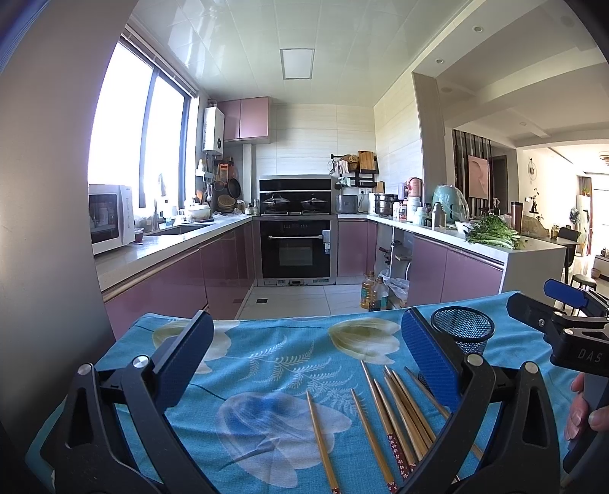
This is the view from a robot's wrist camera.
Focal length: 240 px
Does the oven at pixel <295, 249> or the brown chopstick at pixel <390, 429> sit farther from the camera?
The farther one is the oven.
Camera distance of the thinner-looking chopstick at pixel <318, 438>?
About 0.176 m from the camera.
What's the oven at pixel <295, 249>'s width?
roughly 0.860 m
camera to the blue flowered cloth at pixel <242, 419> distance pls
Close to 0.198 m.
